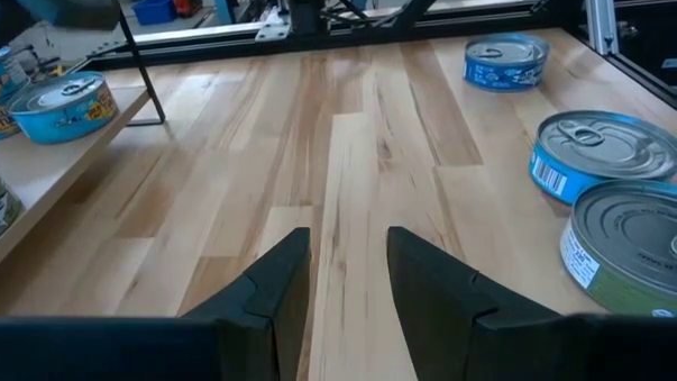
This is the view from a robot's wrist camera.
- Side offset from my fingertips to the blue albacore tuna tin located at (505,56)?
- Right 0.188 m.
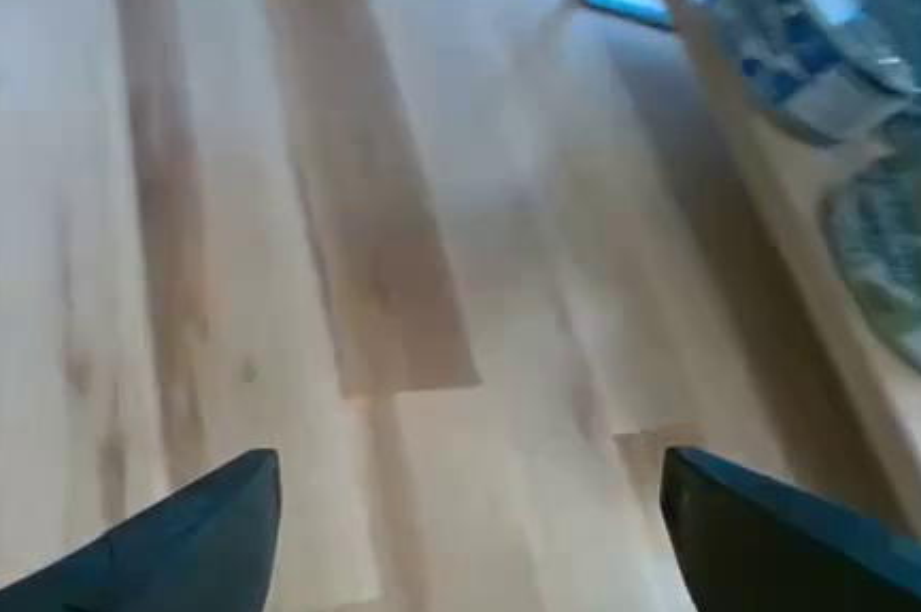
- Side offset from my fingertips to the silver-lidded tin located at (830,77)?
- Right 0.130 m.
